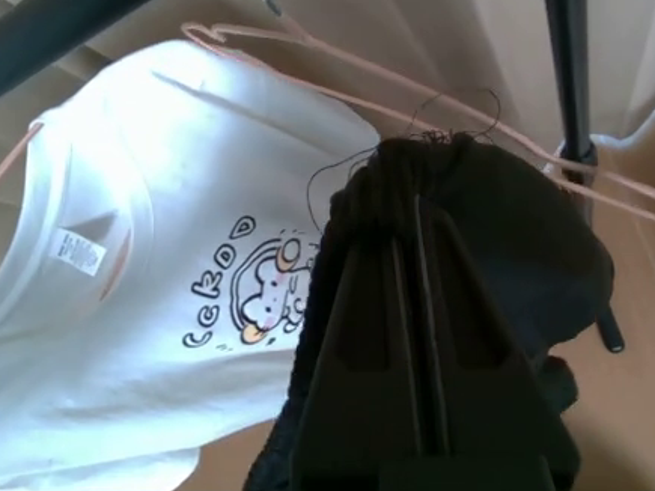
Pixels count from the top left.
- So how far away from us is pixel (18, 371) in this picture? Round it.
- Its depth is about 41 cm.
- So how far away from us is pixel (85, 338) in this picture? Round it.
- Its depth is about 45 cm.
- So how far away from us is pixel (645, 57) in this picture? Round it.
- Its depth is about 78 cm.
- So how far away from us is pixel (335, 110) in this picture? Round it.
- Its depth is about 59 cm.
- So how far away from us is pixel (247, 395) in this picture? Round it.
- Its depth is about 64 cm.
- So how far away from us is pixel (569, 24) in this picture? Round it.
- Its depth is about 24 cm.
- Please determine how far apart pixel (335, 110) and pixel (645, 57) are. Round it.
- It's about 59 cm.
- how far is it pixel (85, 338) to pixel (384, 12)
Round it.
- I get 53 cm.
